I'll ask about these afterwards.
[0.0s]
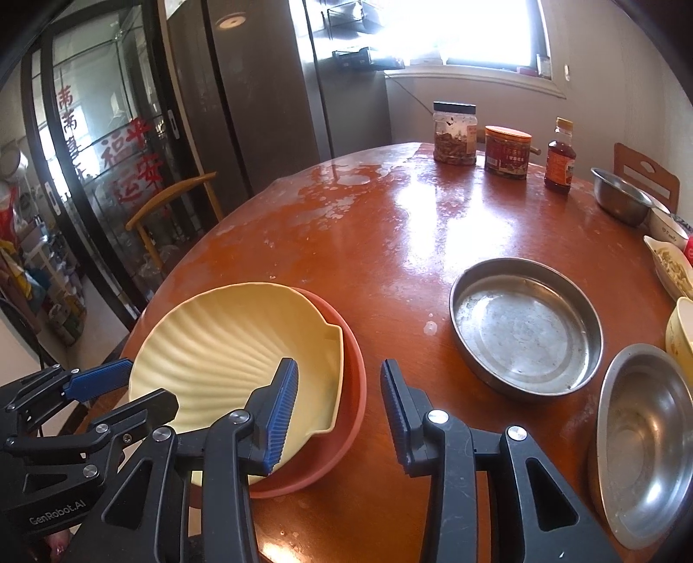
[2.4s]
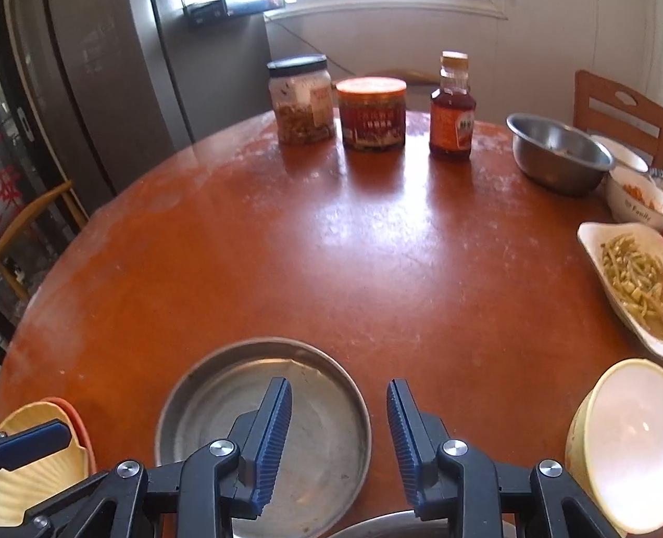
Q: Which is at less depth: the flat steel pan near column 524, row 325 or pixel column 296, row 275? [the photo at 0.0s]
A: flat steel pan near column 524, row 325
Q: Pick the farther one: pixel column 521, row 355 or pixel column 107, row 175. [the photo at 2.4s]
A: pixel column 107, row 175
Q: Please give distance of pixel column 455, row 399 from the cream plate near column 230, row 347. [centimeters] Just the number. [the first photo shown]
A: 16
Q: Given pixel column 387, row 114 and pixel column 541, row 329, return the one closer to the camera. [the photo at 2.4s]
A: pixel column 541, row 329
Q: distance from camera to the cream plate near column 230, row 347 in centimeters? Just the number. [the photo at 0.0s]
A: 19
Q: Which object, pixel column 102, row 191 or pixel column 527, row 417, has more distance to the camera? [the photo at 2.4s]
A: pixel column 102, row 191
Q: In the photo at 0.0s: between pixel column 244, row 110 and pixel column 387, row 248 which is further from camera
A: pixel column 244, row 110
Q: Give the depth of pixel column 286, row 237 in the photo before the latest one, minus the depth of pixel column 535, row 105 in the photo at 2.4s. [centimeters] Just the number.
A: -61
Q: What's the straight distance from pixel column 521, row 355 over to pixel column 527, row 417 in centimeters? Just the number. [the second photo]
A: 5
